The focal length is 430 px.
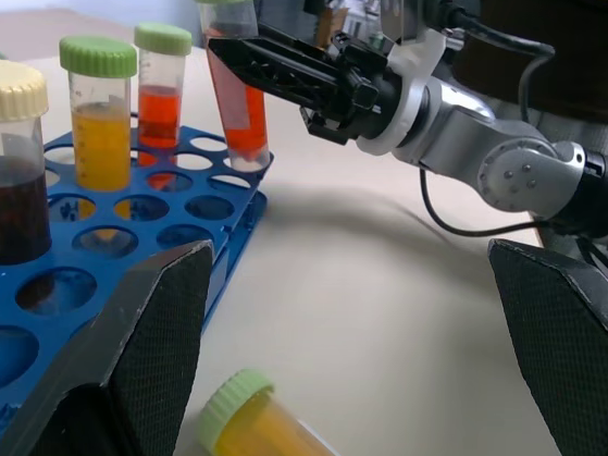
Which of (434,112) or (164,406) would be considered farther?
(434,112)

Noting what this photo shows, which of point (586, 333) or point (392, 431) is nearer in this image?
point (586, 333)

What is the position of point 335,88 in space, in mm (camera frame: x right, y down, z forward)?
(19, -84, 255)

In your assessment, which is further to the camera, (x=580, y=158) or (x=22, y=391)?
(x=580, y=158)

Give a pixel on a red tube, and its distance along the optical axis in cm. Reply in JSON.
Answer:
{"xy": [161, 93], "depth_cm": 28.3}

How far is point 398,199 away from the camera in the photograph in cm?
40.2

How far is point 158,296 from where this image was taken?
0.07 meters

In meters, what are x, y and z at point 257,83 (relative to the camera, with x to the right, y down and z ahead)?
(-0.028, -0.085, 0.251)

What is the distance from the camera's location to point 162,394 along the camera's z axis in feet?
0.23

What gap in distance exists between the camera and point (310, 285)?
0.27m

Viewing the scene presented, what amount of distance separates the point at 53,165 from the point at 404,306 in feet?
0.74

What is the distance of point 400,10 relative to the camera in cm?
24.2

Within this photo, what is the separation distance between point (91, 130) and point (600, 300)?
231 mm

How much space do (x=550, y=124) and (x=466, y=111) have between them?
72.8cm

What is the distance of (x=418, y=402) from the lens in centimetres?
21.2

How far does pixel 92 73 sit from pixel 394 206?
0.27m

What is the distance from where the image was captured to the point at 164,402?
0.07 meters

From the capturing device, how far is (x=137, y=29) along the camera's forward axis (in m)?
0.26
